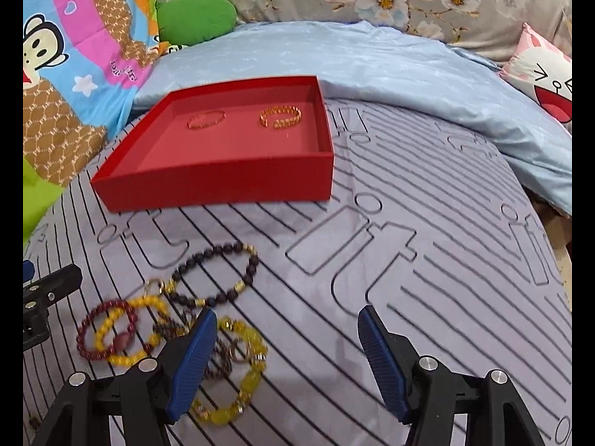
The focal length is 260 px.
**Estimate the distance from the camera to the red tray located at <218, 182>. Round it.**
approximately 0.21 m

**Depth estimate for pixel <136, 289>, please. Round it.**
approximately 0.18 m

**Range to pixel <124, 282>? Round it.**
approximately 0.18 m

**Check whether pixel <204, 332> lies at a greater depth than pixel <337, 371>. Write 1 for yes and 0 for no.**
0

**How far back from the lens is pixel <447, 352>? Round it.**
approximately 0.14 m

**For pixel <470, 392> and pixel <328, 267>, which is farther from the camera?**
pixel <328, 267>

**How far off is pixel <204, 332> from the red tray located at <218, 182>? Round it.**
approximately 0.15 m

